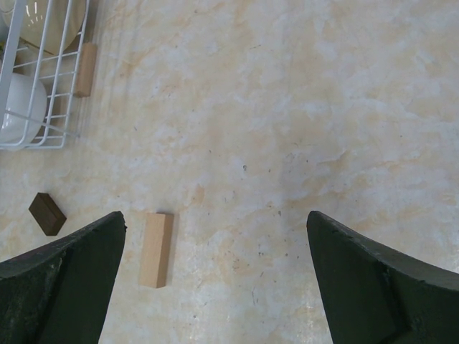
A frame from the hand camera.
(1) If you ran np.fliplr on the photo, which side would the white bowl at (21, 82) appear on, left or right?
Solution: Right
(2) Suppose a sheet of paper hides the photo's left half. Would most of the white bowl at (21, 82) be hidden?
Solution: Yes
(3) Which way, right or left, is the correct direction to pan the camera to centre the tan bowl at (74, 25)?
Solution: Left
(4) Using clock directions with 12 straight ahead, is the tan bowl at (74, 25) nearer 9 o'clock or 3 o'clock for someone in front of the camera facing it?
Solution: 3 o'clock
